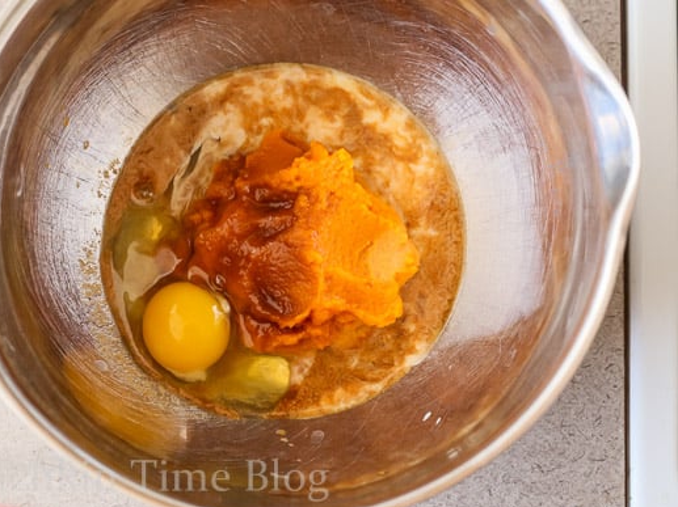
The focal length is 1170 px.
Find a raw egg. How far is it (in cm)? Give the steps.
Position in the image: (186, 329)
Opposite edges: (177, 282), (194, 380)
Size in the image = √((194 − 177)² + (380 − 282)²) = 99 px
Actual size ≈ 3.9 cm
Distance from the camera = focal length × actual size ÷ size in the image = 1170 × 3.9 ÷ 99 = 46.1 cm
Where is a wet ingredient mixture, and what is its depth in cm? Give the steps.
Position in the image: (282, 243)
Opposite edges: (125, 337), (437, 151)
Size in the image = √((437 − 125)² + (337 − 151)²) = 363 px
Actual size ≈ 14.7 cm
Distance from the camera = focal length × actual size ÷ size in the image = 1170 × 14.7 ÷ 363 = 47.4 cm
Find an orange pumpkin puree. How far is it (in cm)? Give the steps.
Position in the image: (299, 246)
Opposite edges: (210, 184), (399, 315)
Size in the image = √((399 − 210)² + (315 − 184)²) = 230 px
Actual size ≈ 9.3 cm
Distance from the camera = focal length × actual size ÷ size in the image = 1170 × 9.3 ÷ 230 = 47.3 cm
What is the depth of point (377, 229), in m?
0.47
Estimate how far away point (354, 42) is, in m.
0.48
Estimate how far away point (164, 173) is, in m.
0.48
